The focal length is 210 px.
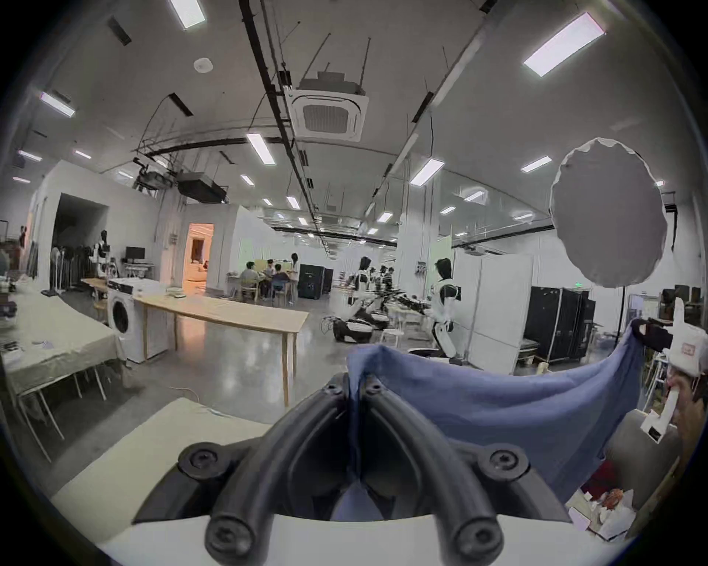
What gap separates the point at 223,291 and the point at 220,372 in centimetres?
482.9

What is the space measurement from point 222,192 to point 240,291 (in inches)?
131.59

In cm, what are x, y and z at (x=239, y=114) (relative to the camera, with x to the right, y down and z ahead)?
(-294.9, -433.2, 366.7)

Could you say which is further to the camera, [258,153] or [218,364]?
[258,153]

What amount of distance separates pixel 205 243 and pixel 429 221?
23.861 feet

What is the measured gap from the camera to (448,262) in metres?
2.366

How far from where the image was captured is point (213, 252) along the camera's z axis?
5839 mm

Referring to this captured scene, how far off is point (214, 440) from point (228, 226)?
22.211 ft

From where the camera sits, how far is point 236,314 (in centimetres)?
165.0

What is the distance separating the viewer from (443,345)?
7.665 feet

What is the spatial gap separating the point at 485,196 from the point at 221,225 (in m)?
9.449

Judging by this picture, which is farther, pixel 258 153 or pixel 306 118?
pixel 258 153

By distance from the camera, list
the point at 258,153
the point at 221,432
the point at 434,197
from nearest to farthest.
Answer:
1. the point at 221,432
2. the point at 258,153
3. the point at 434,197

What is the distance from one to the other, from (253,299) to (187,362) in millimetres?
4331

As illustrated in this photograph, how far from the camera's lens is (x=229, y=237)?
19.146 ft

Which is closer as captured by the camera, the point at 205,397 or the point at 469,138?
the point at 205,397

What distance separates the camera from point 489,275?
2784 millimetres

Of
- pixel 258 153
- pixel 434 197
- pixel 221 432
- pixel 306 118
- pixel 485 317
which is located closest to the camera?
pixel 221 432

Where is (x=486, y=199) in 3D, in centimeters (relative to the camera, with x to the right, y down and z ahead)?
(506.2, -321.3, 660.8)

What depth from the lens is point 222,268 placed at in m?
5.857

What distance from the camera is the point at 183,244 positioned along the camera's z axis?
18.571 ft

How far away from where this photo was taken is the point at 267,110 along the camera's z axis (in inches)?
139.45

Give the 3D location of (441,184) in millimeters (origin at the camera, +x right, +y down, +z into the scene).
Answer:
(3084, -3491, 6440)
